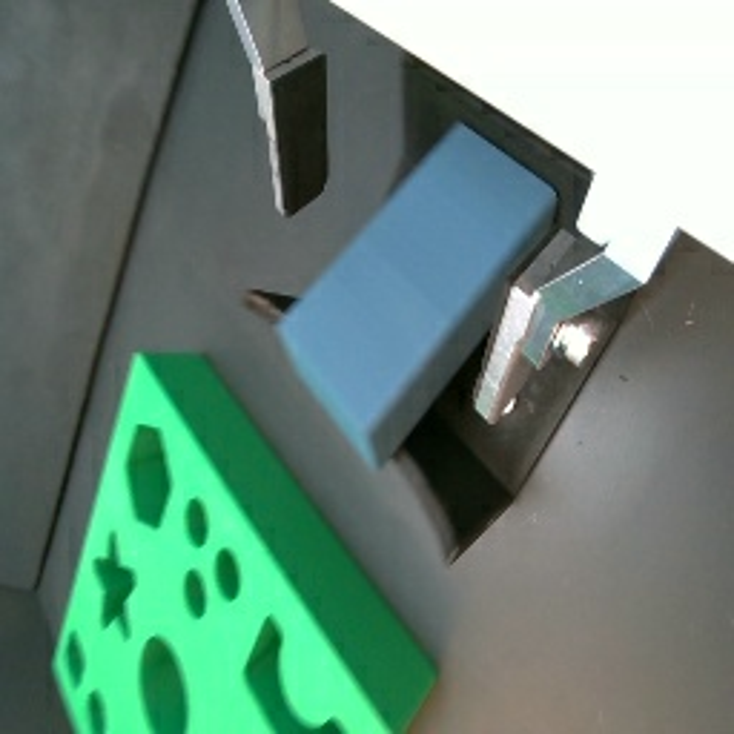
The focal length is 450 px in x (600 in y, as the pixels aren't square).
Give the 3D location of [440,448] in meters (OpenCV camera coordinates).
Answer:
(0.035, 0.025, 0.194)

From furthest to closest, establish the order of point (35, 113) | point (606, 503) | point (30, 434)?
point (30, 434) → point (35, 113) → point (606, 503)

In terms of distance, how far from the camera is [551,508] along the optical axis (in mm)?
198

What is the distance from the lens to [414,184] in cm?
17.8

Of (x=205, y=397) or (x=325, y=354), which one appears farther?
(x=205, y=397)

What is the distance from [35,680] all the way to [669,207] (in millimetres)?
577

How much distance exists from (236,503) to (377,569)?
81 mm

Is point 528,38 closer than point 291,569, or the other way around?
point 528,38

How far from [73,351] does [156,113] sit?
17.8 cm

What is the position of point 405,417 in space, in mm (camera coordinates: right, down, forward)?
(17, 13, 161)

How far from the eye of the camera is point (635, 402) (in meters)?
0.181

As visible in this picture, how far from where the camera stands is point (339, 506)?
26.2 centimetres

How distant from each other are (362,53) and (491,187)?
0.125 m

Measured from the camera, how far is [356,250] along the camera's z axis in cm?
17.1

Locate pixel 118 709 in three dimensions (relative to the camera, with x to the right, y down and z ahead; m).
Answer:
(-0.165, 0.175, 0.306)

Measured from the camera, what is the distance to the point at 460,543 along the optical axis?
0.148m

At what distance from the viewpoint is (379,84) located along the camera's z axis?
246 millimetres

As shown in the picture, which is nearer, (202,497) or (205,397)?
(202,497)

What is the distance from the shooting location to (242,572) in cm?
23.7

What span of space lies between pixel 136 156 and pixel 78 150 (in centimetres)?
4.2

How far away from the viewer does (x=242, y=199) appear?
0.307 metres

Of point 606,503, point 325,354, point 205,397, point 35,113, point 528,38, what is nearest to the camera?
point 528,38

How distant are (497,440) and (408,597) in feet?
0.273
